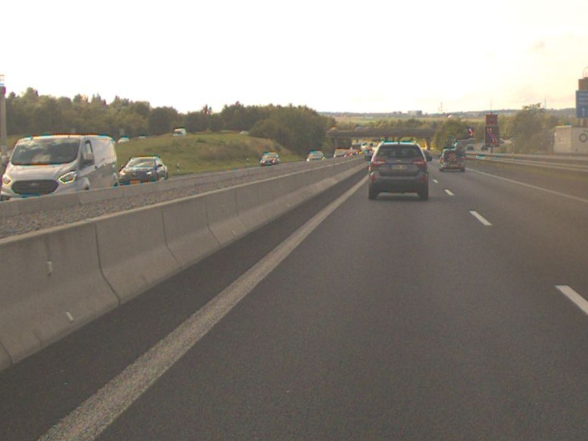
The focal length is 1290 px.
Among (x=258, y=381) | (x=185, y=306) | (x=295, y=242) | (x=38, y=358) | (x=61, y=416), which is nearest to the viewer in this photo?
(x=61, y=416)

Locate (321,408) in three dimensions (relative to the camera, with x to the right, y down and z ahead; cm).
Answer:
(17, 108, 787)

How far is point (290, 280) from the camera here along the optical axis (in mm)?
15227

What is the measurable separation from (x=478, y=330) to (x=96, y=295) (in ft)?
11.4

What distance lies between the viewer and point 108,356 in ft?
32.0

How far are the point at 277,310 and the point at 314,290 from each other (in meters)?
1.57

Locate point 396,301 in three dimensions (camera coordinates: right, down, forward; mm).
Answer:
(1040, 779, 13107)

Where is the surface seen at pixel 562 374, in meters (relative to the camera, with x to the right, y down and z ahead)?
(1.86, 1.01, 8.85)

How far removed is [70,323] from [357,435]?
4.32 m

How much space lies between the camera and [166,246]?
52.8 ft

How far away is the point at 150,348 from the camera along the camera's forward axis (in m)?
10.1

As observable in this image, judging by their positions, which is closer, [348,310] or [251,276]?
[348,310]

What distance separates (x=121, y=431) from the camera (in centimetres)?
725

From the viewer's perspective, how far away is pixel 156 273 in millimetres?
14563

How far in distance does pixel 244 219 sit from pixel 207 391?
14997mm

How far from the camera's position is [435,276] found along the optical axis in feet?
51.5

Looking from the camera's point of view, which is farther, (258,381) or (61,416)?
(258,381)

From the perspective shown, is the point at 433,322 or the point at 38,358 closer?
the point at 38,358

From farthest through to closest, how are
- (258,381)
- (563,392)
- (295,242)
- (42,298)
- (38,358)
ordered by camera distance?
(295,242) > (42,298) > (38,358) > (258,381) > (563,392)

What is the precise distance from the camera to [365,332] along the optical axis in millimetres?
10946

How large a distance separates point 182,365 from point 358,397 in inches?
68.5

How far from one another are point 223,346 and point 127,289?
3.04 m

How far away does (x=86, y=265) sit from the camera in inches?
476
